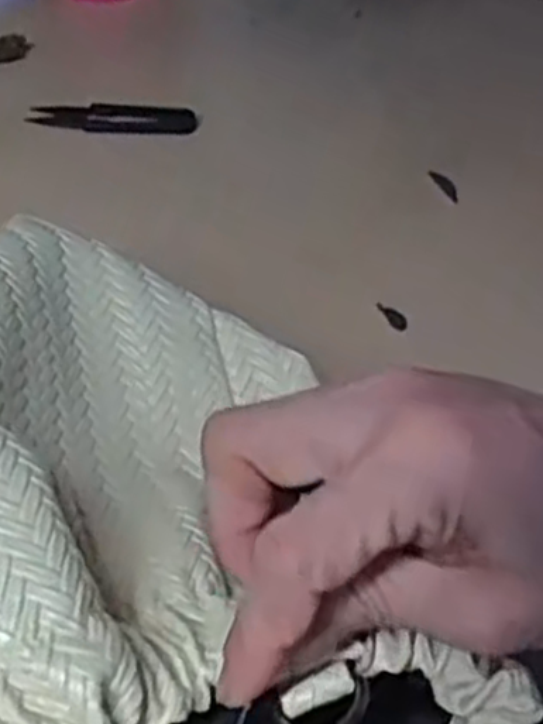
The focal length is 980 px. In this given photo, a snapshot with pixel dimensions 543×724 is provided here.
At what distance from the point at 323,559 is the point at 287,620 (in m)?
0.018

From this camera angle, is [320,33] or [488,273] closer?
[488,273]

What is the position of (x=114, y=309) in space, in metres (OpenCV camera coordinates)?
(-0.061, -0.020, 0.376)

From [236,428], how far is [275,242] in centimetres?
27.2

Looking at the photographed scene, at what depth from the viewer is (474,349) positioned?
52.7 cm

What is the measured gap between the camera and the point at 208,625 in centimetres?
28.1

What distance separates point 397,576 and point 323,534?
0.028 metres

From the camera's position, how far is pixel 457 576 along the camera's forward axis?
247 millimetres

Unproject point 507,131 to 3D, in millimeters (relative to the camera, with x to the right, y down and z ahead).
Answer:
(133, -131, 558)

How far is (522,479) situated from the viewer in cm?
23.9

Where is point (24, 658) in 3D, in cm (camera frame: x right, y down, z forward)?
(-6.0, 7.1, 24.3)

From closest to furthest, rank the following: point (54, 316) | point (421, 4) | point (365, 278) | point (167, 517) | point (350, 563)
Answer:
point (350, 563) < point (167, 517) < point (54, 316) < point (365, 278) < point (421, 4)

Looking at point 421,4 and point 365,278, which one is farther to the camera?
point 421,4

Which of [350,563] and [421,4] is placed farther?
[421,4]

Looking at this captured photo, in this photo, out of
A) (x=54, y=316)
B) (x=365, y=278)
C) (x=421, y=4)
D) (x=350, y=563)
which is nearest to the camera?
(x=350, y=563)

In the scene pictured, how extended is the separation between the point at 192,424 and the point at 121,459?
3.2cm

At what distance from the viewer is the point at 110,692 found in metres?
0.243

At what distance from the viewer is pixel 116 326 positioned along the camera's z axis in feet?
1.224

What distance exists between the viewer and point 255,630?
247 millimetres

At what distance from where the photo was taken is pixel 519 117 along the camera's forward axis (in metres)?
0.560

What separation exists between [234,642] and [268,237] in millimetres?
296

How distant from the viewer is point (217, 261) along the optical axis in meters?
0.514

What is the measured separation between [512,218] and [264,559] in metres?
0.350
